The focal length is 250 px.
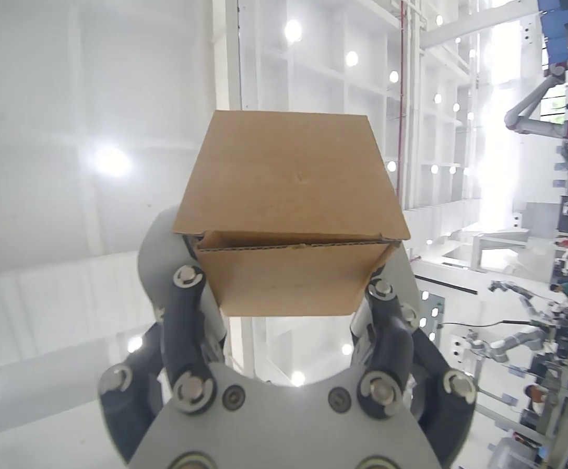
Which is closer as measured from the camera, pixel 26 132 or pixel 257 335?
pixel 26 132

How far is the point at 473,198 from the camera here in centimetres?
560.3

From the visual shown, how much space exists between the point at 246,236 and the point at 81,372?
335.9 centimetres

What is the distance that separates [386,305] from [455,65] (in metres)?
7.19

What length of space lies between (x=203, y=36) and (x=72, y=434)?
175.91 inches

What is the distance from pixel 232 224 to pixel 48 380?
3.41 m

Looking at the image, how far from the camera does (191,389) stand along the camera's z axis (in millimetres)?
62

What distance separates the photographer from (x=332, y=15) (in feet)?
12.43

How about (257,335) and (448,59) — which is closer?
(257,335)

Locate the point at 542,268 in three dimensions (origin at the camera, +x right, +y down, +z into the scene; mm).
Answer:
(4452, 601, 3997)

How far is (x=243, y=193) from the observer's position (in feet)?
0.33

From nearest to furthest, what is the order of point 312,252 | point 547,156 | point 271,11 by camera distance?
point 312,252
point 271,11
point 547,156

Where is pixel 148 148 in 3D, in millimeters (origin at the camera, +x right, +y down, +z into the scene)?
(-1424, -900, 2556)

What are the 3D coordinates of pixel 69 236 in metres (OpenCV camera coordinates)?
(-2.020, 0.025, 2.274)

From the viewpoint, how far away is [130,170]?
8.191 feet

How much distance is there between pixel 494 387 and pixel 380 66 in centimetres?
640.6

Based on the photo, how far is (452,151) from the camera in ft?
18.23

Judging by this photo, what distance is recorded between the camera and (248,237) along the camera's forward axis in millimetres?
94

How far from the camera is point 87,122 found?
221.5 centimetres

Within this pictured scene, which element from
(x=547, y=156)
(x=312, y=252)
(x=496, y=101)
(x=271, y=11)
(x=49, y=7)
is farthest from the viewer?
(x=496, y=101)

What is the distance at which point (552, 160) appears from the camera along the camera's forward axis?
13.577 feet

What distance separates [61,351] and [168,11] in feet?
11.69

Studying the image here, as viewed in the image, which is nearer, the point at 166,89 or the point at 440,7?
the point at 166,89
